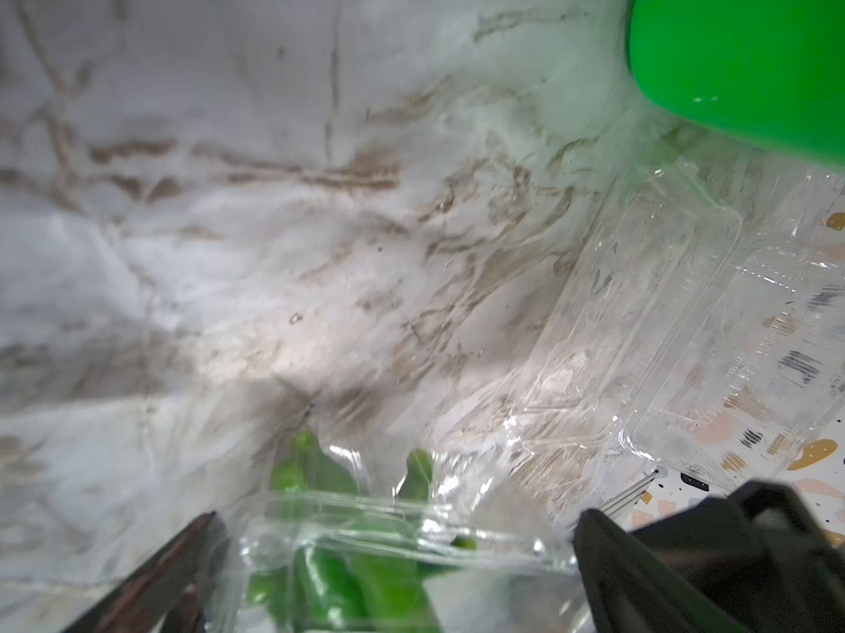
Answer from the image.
Say how far the tool tip is from the basket seen at <754, 71>. (in inches) A rough figure will do. Use a full sentence. The straight-line distance between the gripper tips and the basket seen at <754, 71> is 6 in.
